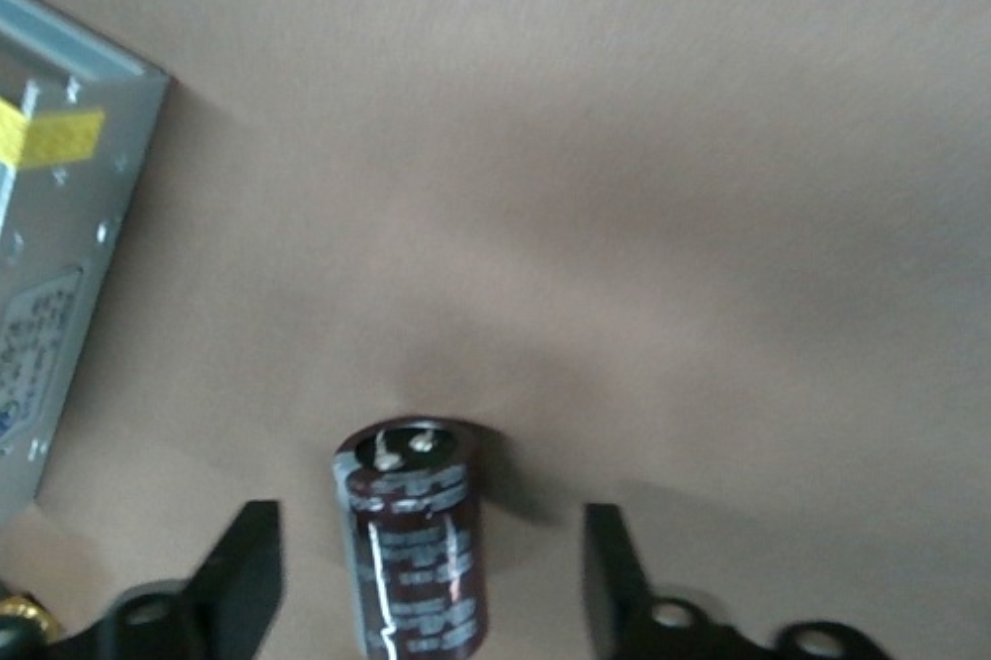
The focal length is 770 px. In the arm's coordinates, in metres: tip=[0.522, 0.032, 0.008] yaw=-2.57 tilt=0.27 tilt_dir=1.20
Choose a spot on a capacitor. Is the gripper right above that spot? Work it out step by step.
Capacitor: at (415, 544)
Spot straight below the gripper: (429, 564)
Offset right in the image ≈ 0.002 m
Offset up in the image ≈ 0.014 m
Image right, in the arm's axes = (cos(yaw), sin(yaw)) = (cos(-2.57), sin(-2.57)) = (-0.841, -0.541)
Image up, in the arm's axes = (-sin(yaw), cos(yaw)) = (0.541, -0.841)
Move = offset right × image right + offset up × image up = 0.002 × (-0.841, -0.541) + 0.014 × (0.541, -0.841) = (0.006, -0.013) m
New position = tip + move = (0.522, 0.032) + (0.006, -0.013) = (0.528, 0.019) m
Distance to move = √(0.006² + (-0.013)²) = 0.014 m
Lined up (within 0.02 m)? 0.014 < 0.02, so yes
